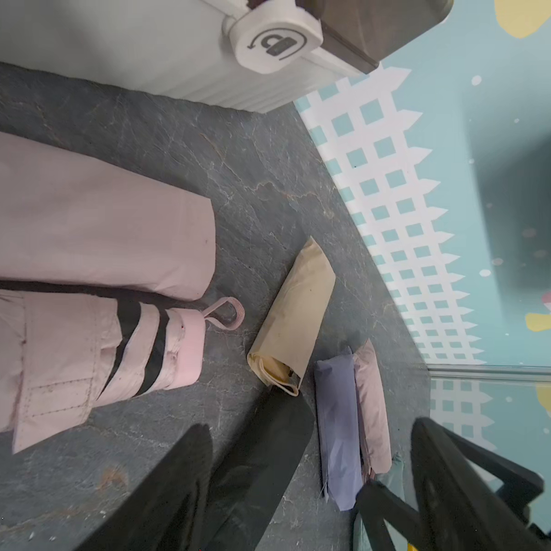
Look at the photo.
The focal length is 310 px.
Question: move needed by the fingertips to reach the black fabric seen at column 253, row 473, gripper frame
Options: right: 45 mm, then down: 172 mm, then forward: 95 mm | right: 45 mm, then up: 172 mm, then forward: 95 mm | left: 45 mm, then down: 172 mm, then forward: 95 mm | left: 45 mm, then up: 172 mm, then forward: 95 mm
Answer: left: 45 mm, then down: 172 mm, then forward: 95 mm

